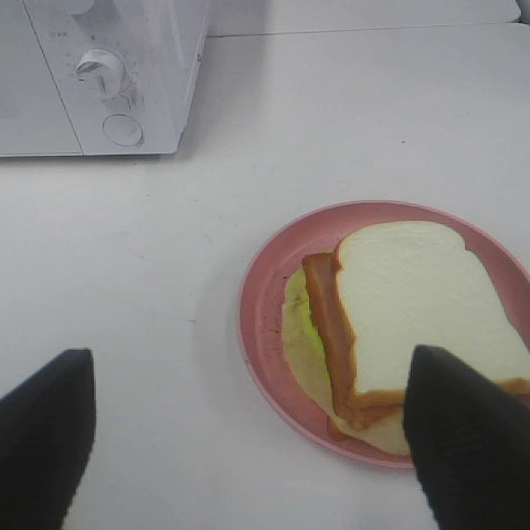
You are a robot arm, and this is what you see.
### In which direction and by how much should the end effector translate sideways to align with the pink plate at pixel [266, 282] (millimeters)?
Right: 19 millimeters

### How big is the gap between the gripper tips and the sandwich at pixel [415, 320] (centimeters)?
24.8 centimeters

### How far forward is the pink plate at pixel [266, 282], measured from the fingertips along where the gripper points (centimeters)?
28.3 centimeters

